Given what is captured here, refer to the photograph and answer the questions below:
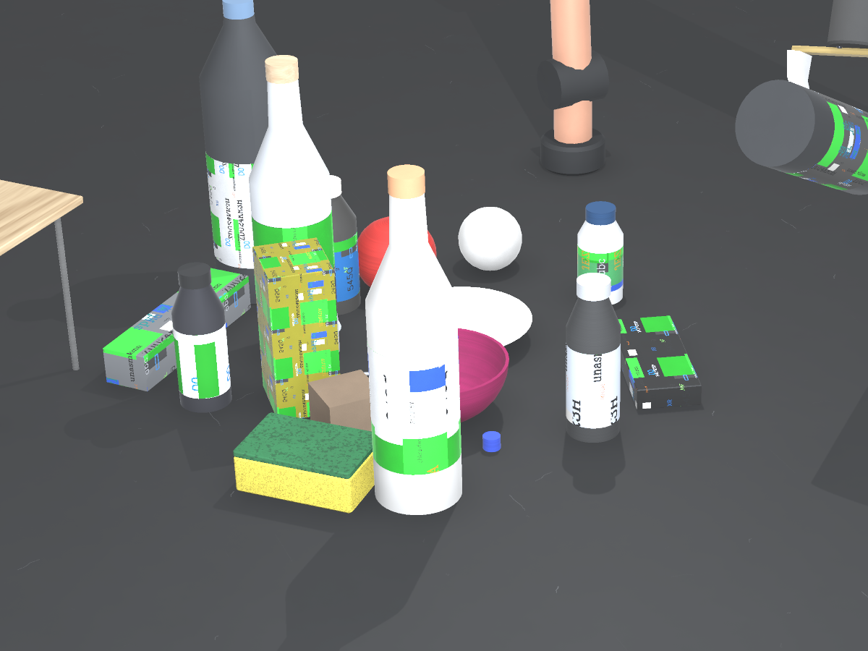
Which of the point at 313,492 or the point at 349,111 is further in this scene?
the point at 349,111

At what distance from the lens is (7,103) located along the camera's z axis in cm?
267.4

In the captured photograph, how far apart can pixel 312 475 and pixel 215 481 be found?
0.349ft

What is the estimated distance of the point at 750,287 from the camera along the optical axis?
214.7 cm

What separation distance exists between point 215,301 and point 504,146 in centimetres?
67.4

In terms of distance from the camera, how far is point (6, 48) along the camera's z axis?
285.6 cm

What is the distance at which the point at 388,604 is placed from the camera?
1.670 metres

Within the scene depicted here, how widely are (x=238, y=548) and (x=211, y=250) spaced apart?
58.7 centimetres

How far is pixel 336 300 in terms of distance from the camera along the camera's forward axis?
79.78 inches

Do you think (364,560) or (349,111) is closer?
(364,560)

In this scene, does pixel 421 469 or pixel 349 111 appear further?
pixel 349 111

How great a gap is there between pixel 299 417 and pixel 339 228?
23.3 cm

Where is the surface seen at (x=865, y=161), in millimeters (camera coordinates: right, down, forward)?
(389, -148, 1890)

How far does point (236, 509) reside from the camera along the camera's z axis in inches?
70.91

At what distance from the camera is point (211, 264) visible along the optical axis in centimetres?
223.4

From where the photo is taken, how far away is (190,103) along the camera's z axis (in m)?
2.655

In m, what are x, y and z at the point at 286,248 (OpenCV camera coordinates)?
(-0.135, -0.071, 1.919)
